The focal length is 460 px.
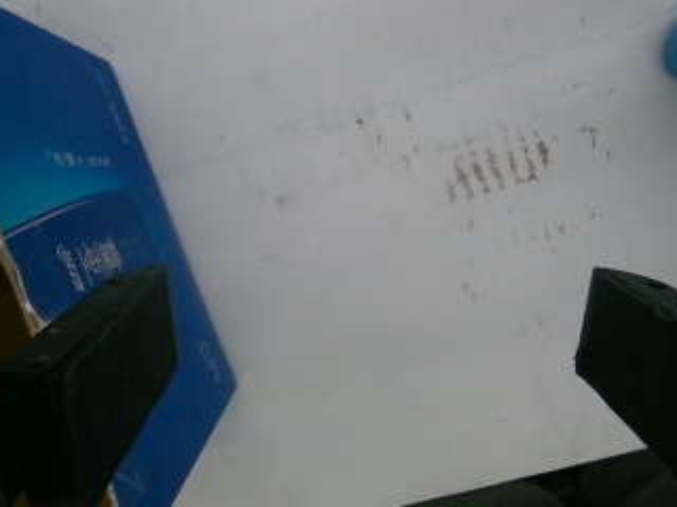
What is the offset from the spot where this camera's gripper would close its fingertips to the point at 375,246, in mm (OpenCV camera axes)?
(18, -12, 211)

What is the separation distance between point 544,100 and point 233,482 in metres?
0.36

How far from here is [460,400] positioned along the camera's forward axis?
34.5 centimetres

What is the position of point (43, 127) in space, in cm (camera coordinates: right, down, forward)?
(-13.7, -5.8, 20.7)

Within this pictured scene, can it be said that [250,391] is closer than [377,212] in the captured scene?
No

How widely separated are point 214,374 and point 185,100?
188 mm

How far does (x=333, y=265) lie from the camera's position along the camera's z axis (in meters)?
0.33

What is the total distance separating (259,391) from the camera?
34.5 cm

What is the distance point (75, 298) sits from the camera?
7.59 inches

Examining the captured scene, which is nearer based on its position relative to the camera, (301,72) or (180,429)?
(180,429)

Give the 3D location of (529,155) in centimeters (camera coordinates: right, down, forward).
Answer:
(12.9, -6.7, 31.2)

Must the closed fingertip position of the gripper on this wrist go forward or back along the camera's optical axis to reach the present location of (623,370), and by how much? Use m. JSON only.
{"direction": "back", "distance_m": 0.027}

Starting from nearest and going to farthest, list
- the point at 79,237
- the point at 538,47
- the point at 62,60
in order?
the point at 79,237, the point at 62,60, the point at 538,47

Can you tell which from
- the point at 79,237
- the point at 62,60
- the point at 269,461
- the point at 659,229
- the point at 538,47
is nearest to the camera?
the point at 79,237

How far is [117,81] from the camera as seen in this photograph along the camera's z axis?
303mm

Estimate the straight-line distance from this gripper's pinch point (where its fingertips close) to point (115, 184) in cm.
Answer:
20.3

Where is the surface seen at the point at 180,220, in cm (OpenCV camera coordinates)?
(-11.1, -2.3, 32.1)

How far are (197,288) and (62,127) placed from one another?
0.467 ft

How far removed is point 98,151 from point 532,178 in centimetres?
27.3

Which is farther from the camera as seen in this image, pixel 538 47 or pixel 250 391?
pixel 250 391

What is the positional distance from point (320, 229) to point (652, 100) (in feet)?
0.78

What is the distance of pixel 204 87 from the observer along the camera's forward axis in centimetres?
30.5

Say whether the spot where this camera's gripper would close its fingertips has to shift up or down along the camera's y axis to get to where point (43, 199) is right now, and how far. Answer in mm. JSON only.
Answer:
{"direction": "up", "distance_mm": 30}

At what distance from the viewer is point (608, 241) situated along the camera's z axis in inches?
12.69

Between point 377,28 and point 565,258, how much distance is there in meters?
0.20

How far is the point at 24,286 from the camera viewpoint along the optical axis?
0.17 metres

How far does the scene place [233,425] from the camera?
13.78 inches
